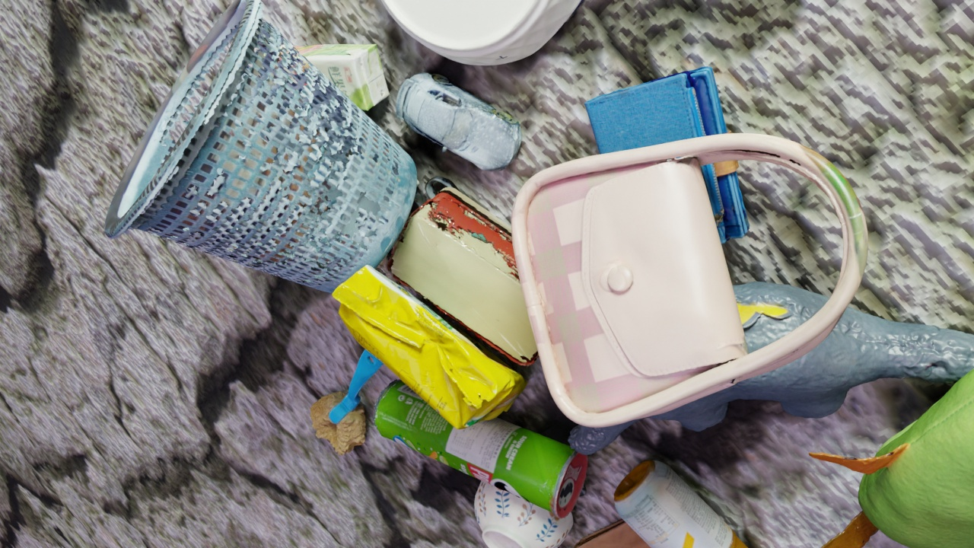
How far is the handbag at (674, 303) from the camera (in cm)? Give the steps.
Edges: (528, 312), (867, 227)
True size across the view ≈ 24.2 cm
Apparent size = √((867 - 528)² + (312 - 227)²) = 349 px
Focal length ≈ 700 px
Distance = focal length × true size / apparent size = 700 × 24.2 / 349 = 48.5 cm
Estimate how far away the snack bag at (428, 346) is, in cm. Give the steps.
Edges: (335, 288), (502, 412)
True size across the view ≈ 19.2 cm
Apparent size = √((502 - 335)² + (412 - 288)²) = 208 px
Distance = focal length × true size / apparent size = 700 × 19.2 / 208 = 64.6 cm
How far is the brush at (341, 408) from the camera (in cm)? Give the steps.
Edges: (382, 364), (316, 435)
True size across the view ≈ 11.5 cm
Apparent size = √((382 - 316)² + (435 - 364)²) = 97 px
Distance = focal length × true size / apparent size = 700 × 11.5 / 97 = 83.0 cm
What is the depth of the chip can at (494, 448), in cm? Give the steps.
Edges: (378, 397), (580, 490)
True size across the view ≈ 23.9 cm
Apparent size = √((580 - 378)² + (490 - 397)²) = 222 px
Distance = focal length × true size / apparent size = 700 × 23.9 / 222 = 75.4 cm
